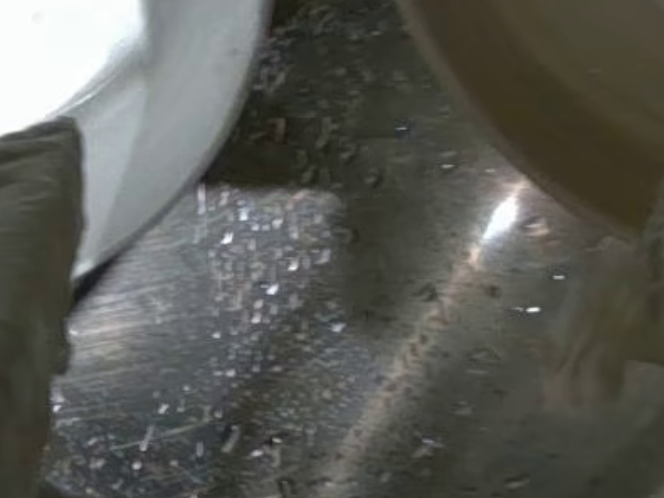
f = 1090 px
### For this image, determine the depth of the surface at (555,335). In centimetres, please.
25cm or so.

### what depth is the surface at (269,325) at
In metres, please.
I'd estimate 0.24m.

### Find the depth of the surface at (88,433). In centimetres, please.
Its depth is about 25cm.

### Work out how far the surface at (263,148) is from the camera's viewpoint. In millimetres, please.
The camera is 231mm from the surface at (263,148).

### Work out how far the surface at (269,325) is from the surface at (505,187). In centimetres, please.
Roughly 6cm in a straight line.

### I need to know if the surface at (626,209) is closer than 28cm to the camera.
Yes.

